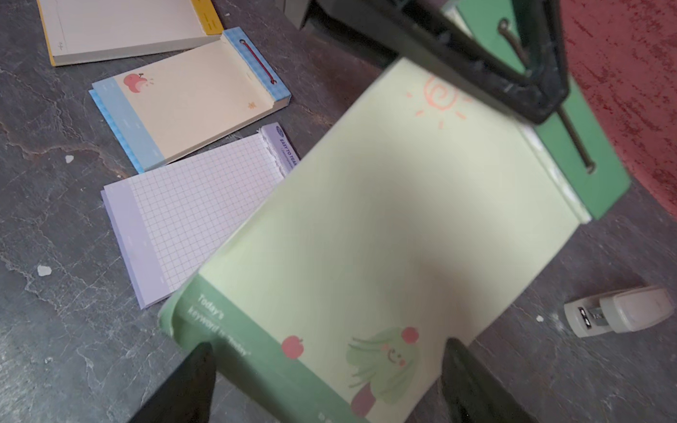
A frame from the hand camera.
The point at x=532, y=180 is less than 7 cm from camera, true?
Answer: No
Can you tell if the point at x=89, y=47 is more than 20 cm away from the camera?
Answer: Yes
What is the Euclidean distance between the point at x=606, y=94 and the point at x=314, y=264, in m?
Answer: Looks like 0.542 m.
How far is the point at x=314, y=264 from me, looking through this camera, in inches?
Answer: Estimated at 4.1 in.
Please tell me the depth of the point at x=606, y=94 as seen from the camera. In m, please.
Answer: Around 0.455 m.
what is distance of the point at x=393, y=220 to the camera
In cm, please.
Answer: The point at x=393, y=220 sits about 10.7 cm away.
